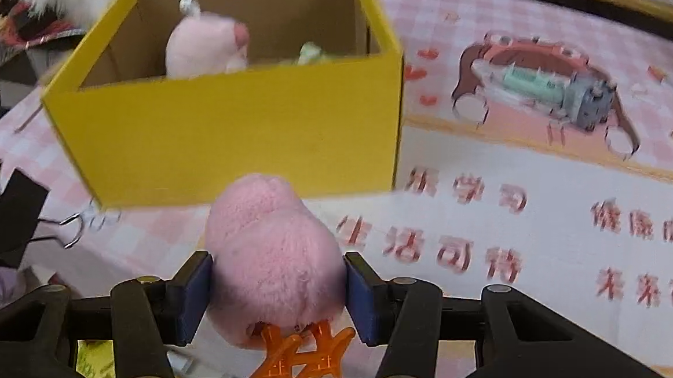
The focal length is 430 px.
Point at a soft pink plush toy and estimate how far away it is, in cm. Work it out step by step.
Location: (278, 266)
Edge pixels: (214, 261), (341, 256)
Size in pixels = √((341 − 214)² + (261 − 256)²) = 127 px
Actual size ≈ 3.7 cm
Depth = focal length × actual size / size in pixels = 430 × 3.7 / 127 = 12.5 cm
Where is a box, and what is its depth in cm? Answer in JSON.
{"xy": [143, 138], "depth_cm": 28.4}
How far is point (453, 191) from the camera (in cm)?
31.0
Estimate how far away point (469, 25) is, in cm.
49.9
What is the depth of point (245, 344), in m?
0.123
